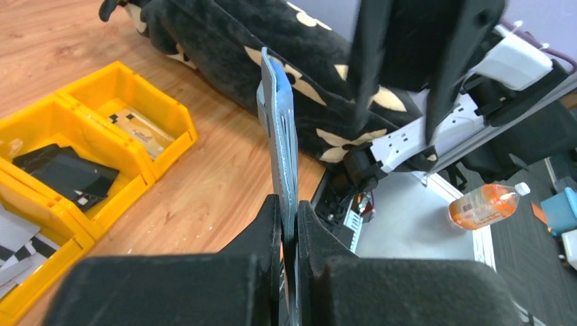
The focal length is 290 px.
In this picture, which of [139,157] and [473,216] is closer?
[139,157]

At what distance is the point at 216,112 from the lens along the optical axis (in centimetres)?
64.4

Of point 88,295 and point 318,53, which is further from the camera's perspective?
point 318,53

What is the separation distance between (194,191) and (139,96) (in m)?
0.195

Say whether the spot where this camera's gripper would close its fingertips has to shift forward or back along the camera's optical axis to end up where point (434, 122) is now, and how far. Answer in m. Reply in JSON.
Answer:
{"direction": "forward", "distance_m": 0.020}

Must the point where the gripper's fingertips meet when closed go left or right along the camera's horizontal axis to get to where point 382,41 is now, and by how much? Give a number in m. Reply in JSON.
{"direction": "right", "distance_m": 0.057}

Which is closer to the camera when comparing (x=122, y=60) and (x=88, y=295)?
(x=88, y=295)

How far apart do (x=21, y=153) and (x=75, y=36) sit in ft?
0.937

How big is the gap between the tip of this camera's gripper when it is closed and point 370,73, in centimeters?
9.8

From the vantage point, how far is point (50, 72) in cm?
50.6

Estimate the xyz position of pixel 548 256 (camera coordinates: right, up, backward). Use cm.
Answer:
(256.6, -91.0, -292.2)

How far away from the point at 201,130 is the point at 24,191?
0.310 meters

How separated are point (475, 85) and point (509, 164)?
205.8 centimetres

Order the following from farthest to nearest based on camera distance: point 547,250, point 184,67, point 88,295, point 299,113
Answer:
1. point 547,250
2. point 184,67
3. point 299,113
4. point 88,295

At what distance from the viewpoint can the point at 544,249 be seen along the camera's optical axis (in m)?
2.962

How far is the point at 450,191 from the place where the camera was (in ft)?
3.117

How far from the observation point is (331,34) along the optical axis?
1.953 feet

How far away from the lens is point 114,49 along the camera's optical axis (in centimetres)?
59.8

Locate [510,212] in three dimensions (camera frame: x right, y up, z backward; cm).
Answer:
(57.7, -12.3, -77.3)

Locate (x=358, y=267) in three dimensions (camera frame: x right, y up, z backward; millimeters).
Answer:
(7, -12, -33)

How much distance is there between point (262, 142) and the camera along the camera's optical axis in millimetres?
663

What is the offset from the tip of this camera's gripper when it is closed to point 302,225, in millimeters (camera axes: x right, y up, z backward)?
(4, -3, 44)

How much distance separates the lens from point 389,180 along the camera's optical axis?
2.698ft

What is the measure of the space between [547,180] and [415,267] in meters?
5.368

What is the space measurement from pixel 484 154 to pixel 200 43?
236.1 cm

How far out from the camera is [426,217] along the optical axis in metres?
0.816

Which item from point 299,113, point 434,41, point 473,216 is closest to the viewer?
point 434,41
